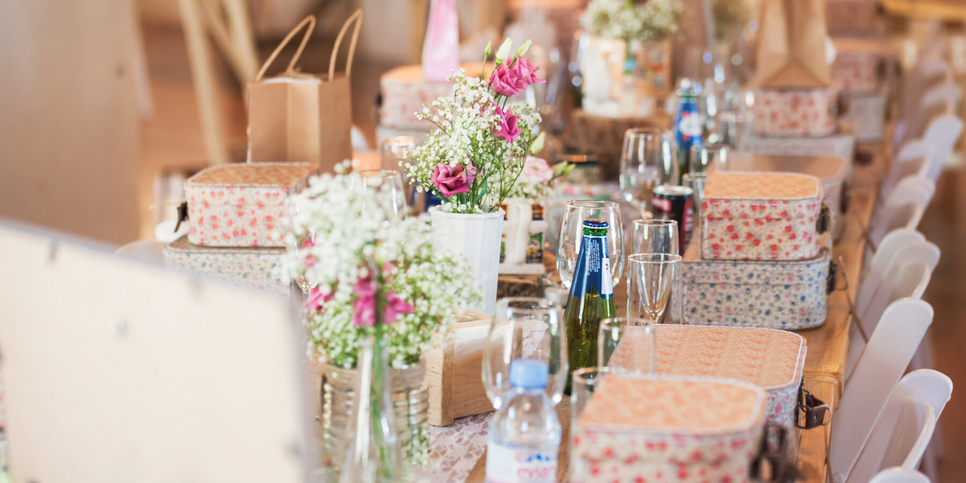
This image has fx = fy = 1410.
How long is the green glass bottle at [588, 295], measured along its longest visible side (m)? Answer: 0.22
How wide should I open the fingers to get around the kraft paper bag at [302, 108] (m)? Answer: 0.18
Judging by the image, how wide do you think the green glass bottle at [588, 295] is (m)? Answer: 0.05
